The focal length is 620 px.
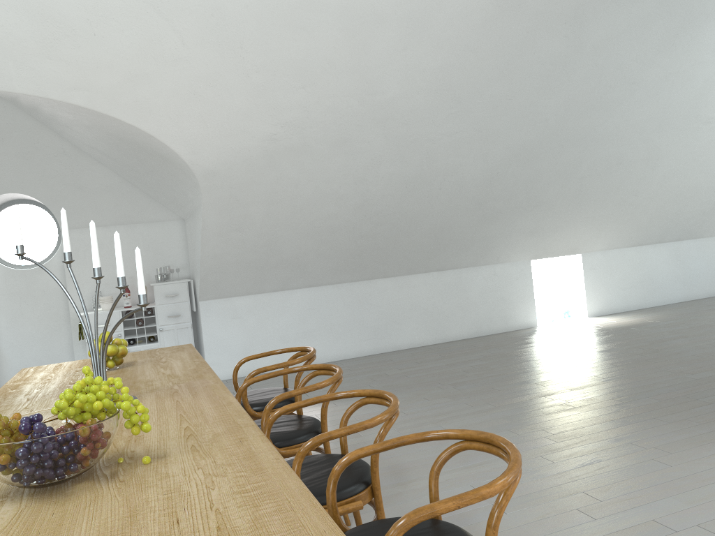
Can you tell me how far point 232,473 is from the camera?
5.04ft

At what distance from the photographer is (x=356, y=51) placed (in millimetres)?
4793

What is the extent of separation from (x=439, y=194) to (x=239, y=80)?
8.78ft

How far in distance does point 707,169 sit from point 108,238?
24.3ft

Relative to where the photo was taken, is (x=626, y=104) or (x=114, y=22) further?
(x=626, y=104)

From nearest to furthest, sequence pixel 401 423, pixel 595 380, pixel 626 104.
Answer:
pixel 401 423 < pixel 595 380 < pixel 626 104

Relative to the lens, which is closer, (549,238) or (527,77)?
(527,77)

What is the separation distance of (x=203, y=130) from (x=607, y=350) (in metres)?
4.52

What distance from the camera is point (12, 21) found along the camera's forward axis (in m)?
3.84

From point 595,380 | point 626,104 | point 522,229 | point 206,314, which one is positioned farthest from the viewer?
point 522,229

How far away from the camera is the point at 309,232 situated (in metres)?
6.45

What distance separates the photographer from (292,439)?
285 cm

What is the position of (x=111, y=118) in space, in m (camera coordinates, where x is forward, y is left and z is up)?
(4.67, 1.86, 0.99)

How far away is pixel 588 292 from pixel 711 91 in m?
3.16

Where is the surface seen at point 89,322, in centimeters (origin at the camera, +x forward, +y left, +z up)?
(252, 109, -30)

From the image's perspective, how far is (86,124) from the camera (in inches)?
202

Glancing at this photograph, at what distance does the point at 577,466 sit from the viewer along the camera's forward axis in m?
3.40

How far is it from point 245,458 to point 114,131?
4144mm

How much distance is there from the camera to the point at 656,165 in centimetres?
739

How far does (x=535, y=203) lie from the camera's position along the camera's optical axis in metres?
7.27

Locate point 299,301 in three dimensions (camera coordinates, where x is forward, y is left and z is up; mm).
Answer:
(7247, 683, -614)

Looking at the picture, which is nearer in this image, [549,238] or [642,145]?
[642,145]

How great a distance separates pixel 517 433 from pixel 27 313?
5.66m
